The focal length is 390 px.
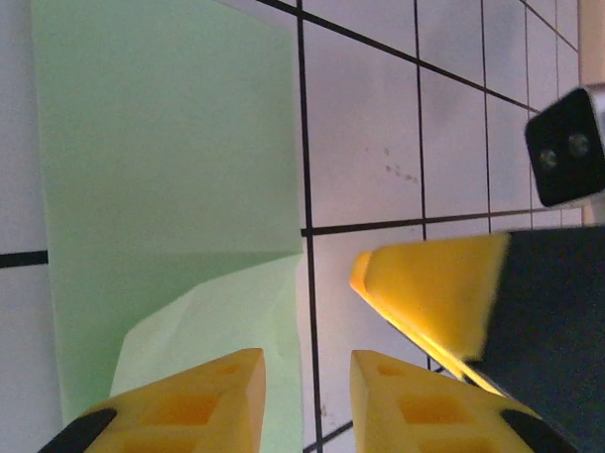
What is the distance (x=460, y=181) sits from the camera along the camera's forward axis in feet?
0.928

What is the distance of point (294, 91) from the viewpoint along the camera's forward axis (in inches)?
6.91

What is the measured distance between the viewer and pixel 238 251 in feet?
0.511

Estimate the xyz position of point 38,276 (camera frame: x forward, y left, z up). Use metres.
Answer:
(0.110, 0.075, -0.014)

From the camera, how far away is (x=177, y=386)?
0.235ft

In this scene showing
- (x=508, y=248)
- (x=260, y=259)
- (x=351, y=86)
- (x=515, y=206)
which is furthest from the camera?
(x=515, y=206)

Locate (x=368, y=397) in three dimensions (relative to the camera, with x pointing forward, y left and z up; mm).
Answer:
(69, -12, -30)

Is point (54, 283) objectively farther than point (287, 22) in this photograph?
No

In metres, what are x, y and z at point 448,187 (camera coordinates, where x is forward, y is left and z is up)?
(0.271, -0.101, 0.027)

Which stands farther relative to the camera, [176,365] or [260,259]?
[260,259]

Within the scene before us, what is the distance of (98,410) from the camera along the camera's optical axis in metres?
0.063

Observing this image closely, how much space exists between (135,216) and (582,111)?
0.165 meters

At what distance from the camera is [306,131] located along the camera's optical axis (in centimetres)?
18.1

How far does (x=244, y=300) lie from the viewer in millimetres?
157

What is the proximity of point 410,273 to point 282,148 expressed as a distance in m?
0.086

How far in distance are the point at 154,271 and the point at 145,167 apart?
3.5 cm

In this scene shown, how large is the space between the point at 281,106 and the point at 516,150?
278mm

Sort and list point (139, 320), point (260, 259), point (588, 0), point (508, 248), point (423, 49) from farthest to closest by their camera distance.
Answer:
point (588, 0), point (423, 49), point (260, 259), point (139, 320), point (508, 248)

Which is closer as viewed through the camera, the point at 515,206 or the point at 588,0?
the point at 515,206

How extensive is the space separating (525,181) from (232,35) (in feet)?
1.073

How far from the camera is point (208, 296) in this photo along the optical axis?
147mm

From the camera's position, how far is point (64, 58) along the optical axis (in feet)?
0.376

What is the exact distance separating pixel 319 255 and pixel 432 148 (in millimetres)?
123
